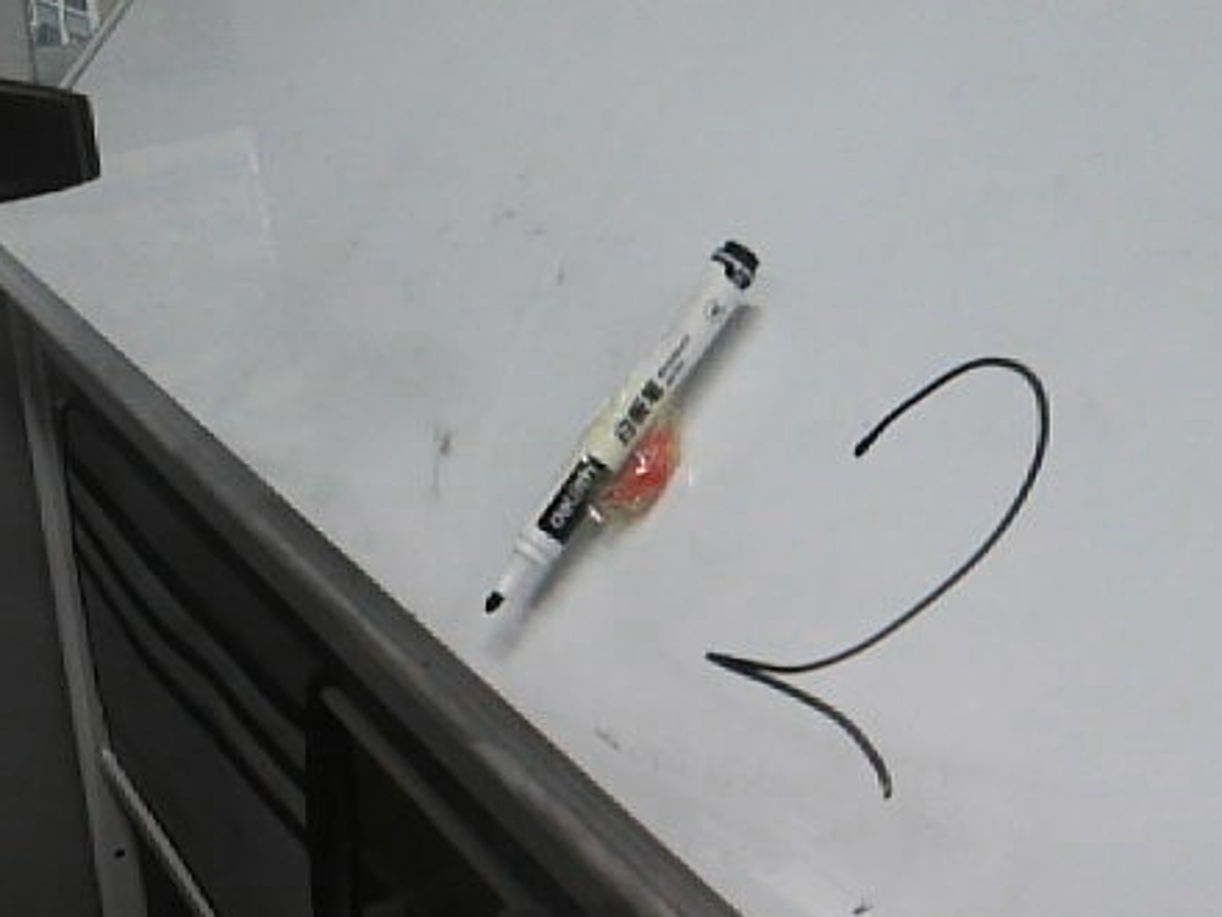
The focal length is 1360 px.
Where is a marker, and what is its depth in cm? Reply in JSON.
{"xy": [615, 429], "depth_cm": 41.5}
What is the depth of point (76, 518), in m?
0.950
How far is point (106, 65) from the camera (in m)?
0.846
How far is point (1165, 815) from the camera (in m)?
0.297
